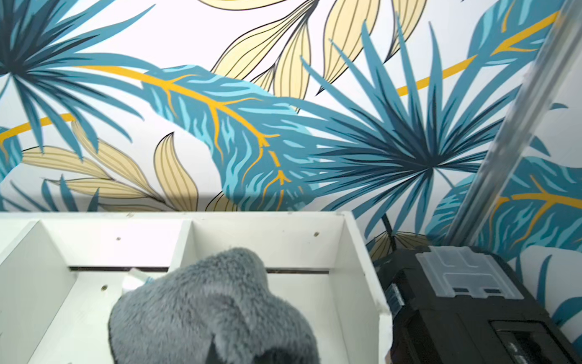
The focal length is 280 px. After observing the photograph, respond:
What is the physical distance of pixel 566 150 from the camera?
51.2cm

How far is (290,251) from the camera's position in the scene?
36.8cm

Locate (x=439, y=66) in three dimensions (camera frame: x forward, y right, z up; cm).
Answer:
(52.3, 24.0, 17.9)

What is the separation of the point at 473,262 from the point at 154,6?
674mm

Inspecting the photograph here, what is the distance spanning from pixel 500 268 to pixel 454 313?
142 mm

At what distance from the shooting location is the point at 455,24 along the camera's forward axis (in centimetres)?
49.0

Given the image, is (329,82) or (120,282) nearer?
(120,282)

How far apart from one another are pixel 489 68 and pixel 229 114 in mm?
444

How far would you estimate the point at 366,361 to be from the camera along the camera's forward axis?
0.927 feet

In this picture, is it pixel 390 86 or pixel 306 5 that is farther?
pixel 390 86

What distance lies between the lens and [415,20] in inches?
18.93

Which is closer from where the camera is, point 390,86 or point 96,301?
point 96,301

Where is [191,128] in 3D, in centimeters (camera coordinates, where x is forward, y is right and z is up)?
(53.4, -20.0, 9.9)

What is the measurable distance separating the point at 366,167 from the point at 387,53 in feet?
0.679

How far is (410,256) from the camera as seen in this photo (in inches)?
21.93

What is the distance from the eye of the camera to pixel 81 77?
459 mm

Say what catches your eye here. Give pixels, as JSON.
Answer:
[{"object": "cloth", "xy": [211, 313]}]

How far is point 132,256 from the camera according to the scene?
34.3 centimetres
